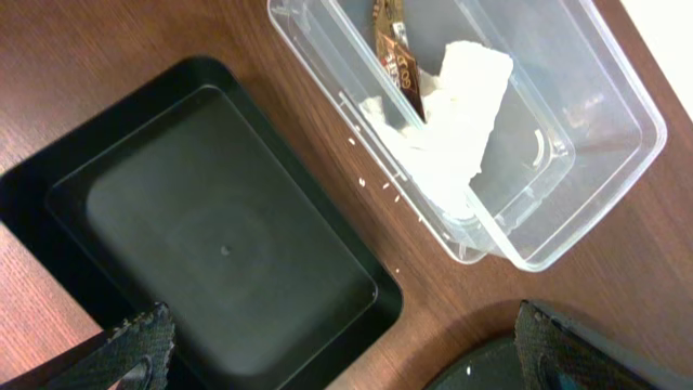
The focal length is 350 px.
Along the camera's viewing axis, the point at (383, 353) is 33.5 cm out.
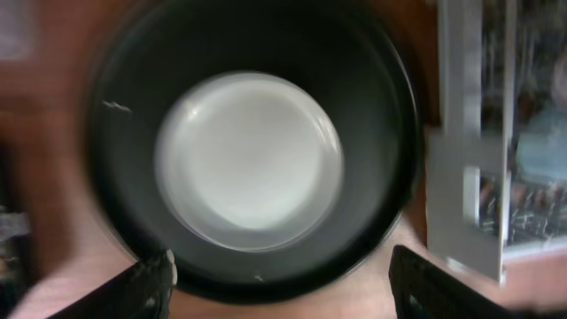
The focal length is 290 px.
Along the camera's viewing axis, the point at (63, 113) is 29.3 cm out.
